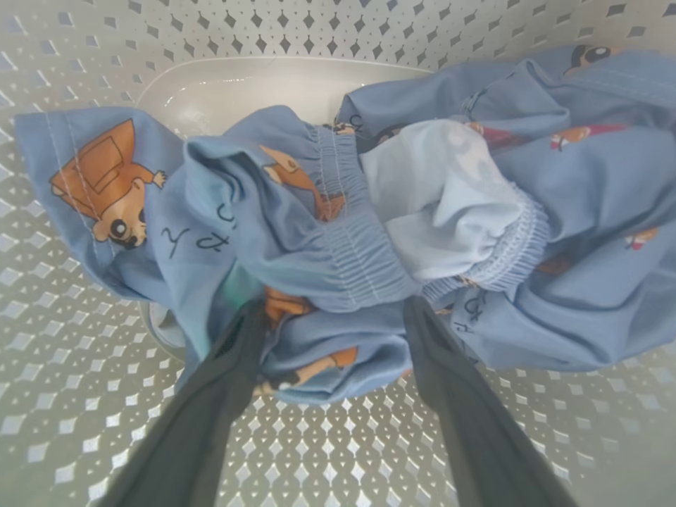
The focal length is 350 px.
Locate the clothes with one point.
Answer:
(346, 254)

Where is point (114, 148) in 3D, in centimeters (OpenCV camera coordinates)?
(-7.9, -3.7, 12.3)

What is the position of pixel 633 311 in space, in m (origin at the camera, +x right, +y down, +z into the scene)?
(0.090, 0.018, 0.103)

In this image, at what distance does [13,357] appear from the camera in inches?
4.64

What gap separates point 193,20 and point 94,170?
0.069m

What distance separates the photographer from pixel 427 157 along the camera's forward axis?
103mm

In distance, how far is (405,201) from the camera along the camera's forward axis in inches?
4.35

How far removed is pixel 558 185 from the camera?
0.321 feet

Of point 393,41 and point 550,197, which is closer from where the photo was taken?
point 550,197

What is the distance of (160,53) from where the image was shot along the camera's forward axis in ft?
0.466

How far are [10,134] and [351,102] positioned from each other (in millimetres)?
127

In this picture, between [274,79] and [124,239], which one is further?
[274,79]

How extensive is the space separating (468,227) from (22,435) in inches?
6.30

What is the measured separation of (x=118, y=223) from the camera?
0.412 ft

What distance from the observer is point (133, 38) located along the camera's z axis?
13.0cm

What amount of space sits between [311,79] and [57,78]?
0.339 feet

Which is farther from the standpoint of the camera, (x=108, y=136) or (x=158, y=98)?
(x=158, y=98)

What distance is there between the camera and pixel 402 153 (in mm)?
111
